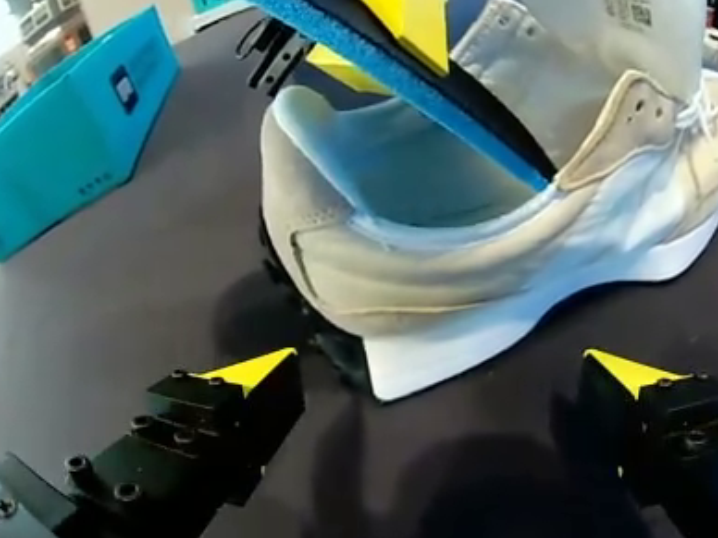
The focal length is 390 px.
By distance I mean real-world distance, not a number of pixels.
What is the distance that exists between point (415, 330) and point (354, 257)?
44mm

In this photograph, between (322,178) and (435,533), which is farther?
(435,533)

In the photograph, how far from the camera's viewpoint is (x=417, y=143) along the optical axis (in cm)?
16.0

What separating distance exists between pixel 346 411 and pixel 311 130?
0.123m

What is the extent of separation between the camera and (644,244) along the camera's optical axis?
13.6 centimetres

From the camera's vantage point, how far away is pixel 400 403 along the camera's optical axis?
0.553ft

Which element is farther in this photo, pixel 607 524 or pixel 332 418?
pixel 332 418

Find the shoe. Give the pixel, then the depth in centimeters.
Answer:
(504, 239), 10.9 centimeters

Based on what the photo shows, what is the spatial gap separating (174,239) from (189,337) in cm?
9.7

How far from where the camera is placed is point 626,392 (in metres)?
0.076

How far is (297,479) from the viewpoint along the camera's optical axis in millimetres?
159

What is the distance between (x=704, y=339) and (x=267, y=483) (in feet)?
0.712

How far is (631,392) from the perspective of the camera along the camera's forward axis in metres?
0.073

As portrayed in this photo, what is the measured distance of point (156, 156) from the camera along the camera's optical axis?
1.280 ft

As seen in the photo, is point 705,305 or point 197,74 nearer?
point 705,305

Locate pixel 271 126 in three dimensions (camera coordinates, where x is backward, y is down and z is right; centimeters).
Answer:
(-10.9, -4.1, -2.7)

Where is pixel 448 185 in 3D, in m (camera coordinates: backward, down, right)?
(-0.166, -0.037, 0.039)

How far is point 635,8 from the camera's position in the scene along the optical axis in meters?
0.091
